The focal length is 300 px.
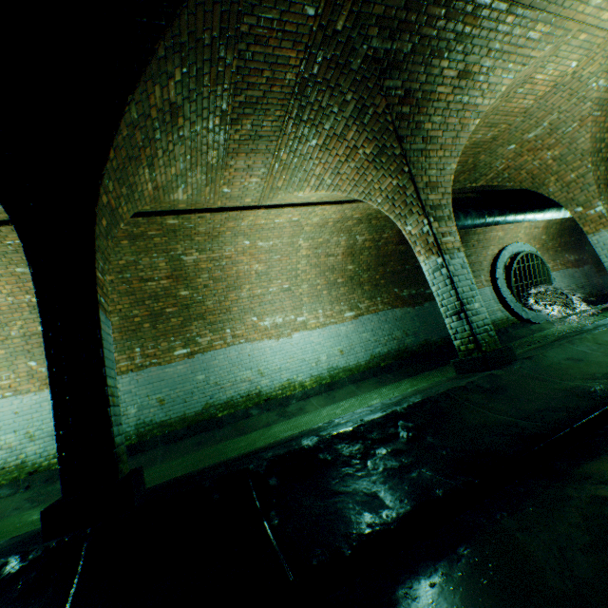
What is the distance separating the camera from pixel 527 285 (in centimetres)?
1229

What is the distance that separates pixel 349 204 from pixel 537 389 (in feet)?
17.9

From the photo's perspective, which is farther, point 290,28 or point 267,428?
point 267,428

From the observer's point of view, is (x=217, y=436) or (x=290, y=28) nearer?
(x=290, y=28)

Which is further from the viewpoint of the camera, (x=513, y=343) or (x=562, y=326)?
(x=562, y=326)

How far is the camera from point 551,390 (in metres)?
3.48

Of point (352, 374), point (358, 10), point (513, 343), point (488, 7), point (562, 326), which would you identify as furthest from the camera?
point (562, 326)

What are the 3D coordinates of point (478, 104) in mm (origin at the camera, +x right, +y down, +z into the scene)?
(2731, -3132, 4762)

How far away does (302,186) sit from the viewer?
600 centimetres

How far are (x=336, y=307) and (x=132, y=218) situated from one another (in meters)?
5.96

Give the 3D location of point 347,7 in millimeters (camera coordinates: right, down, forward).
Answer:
(473, -3246, 3324)

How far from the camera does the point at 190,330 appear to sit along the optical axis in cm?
791

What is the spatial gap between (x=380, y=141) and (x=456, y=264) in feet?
7.29

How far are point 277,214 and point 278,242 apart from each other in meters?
1.28

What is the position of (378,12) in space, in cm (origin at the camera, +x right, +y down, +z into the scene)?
(84, -329, 344)

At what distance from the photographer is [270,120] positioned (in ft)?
15.0

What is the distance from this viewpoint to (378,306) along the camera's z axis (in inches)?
396

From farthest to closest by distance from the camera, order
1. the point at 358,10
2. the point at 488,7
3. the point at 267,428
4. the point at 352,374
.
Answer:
the point at 352,374 → the point at 267,428 → the point at 488,7 → the point at 358,10

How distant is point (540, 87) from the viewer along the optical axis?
5.53 m

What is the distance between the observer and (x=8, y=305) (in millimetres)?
6367

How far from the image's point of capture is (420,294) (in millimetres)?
10766

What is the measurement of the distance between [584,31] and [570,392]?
5427 millimetres

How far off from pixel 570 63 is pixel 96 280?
26.0 feet
